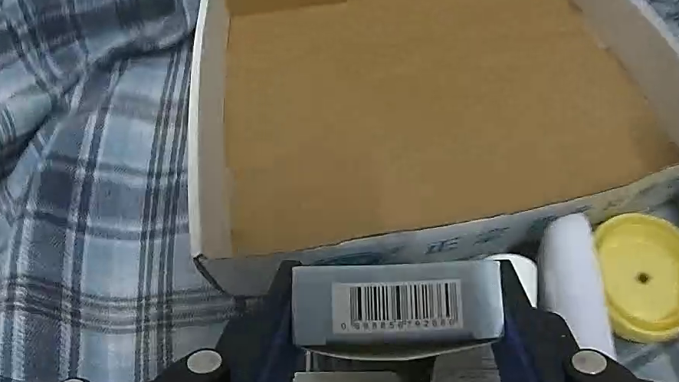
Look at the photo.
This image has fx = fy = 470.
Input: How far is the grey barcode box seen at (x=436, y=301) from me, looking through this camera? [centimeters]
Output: 10.0 centimeters.
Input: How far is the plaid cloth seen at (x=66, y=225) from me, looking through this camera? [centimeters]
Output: 16.2 centimeters.
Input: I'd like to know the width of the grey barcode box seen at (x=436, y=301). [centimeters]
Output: 1.8 centimeters.
